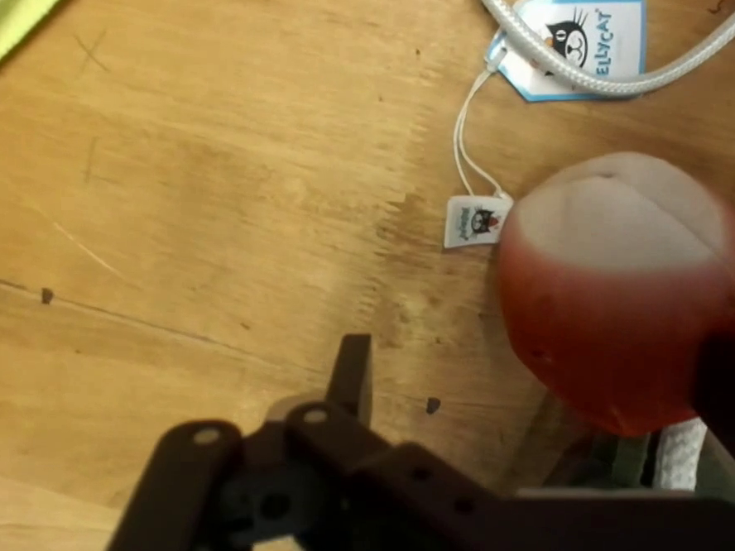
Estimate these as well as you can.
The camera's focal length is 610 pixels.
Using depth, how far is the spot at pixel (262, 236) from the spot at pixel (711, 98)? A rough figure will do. Roughly 0.16 metres.
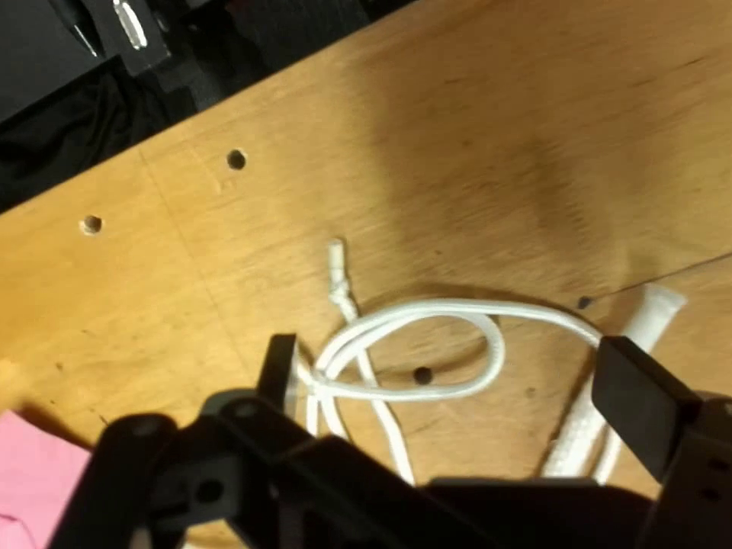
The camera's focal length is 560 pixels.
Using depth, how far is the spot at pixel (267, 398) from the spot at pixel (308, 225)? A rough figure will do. Roughly 0.14 metres.
